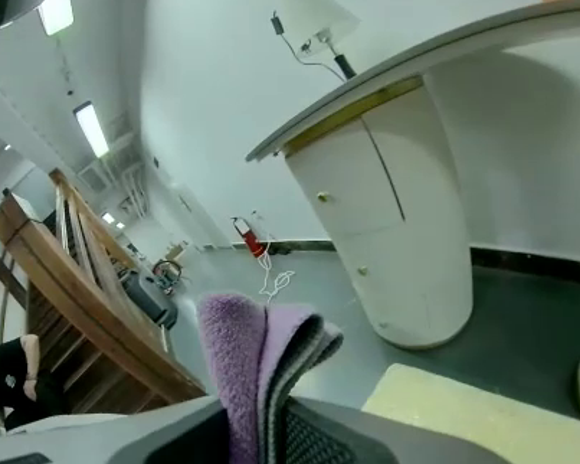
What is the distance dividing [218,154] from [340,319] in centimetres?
157.6

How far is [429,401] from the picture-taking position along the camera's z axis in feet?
0.59

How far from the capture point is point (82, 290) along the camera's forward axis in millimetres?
597

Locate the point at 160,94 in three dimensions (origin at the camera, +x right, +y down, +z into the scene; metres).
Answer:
(-1.098, -1.322, 1.709)

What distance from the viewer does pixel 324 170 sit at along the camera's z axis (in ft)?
1.54

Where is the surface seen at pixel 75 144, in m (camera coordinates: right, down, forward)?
(-2.808, -1.414, 2.168)

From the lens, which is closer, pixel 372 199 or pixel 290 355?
pixel 290 355

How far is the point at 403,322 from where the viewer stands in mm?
586

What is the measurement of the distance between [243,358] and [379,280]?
1.778 feet

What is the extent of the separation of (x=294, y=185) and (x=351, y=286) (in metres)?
0.70

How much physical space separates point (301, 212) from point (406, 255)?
3.504 feet

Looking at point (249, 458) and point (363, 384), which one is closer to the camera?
point (249, 458)

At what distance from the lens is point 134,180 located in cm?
432.0

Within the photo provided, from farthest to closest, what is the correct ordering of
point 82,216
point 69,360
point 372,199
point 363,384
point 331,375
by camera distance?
point 82,216, point 69,360, point 331,375, point 363,384, point 372,199

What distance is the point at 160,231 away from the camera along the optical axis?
4.96 m

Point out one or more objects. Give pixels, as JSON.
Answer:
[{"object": "pale yellow cushioned seat", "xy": [511, 431]}]

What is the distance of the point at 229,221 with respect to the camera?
8.601 feet

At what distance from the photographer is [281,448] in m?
0.07
